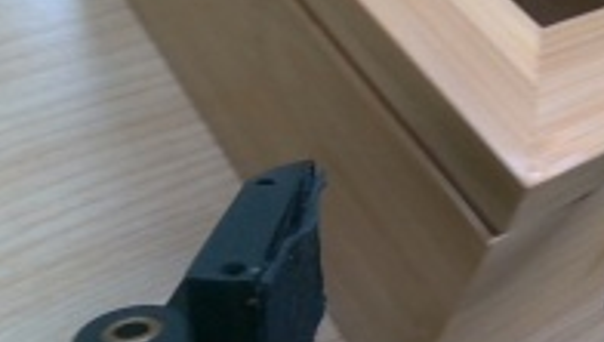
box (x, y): (522, 143)
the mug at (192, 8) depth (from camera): Can't see any mug.
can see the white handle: N.
